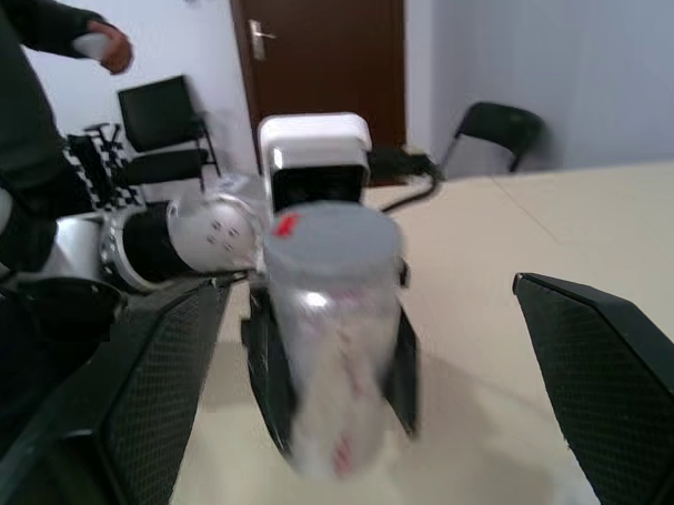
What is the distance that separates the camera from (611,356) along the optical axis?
6.9 centimetres

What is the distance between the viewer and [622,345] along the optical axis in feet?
0.218

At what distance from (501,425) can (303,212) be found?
0.229 meters

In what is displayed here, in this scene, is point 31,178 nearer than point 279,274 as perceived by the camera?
No

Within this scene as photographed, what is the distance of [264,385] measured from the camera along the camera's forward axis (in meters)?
0.167

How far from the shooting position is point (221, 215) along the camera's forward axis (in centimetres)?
28.2

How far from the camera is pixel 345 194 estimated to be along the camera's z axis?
0.666 ft

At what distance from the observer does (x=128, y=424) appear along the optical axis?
57 mm

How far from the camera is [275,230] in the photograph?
0.525ft

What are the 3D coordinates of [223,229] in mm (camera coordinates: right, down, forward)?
(-74, -15, 284)

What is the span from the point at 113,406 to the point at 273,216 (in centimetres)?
15.9

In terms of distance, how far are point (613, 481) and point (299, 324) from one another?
0.336 ft

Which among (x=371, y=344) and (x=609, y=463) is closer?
(x=609, y=463)

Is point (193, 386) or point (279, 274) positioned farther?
point (279, 274)

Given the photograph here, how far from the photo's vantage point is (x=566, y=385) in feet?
0.266

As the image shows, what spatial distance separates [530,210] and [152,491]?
640 mm

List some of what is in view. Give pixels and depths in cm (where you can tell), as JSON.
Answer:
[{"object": "jar", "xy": [331, 342], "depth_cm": 15.2}, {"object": "person", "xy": [10, 92]}]

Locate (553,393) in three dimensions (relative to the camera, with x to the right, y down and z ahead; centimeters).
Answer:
(4.3, 2.8, 8.7)
